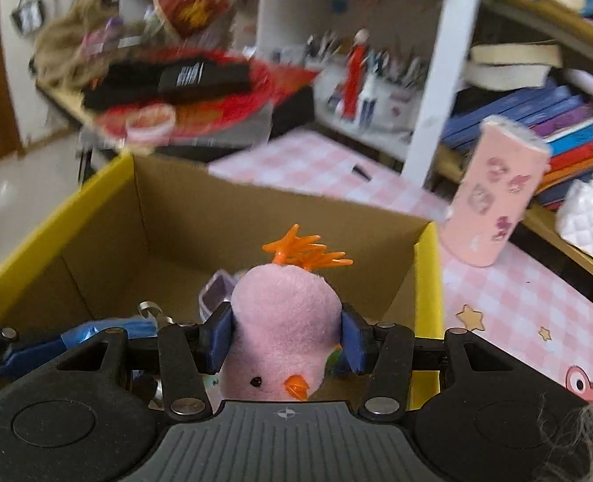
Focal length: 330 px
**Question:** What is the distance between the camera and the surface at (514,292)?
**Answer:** 13.0 in

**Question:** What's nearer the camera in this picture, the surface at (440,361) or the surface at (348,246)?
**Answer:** the surface at (440,361)

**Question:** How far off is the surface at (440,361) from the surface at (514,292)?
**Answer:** 13.1 in

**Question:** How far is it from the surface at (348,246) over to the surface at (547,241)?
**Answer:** 13.8 in

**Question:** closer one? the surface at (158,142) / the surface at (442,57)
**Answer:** the surface at (442,57)

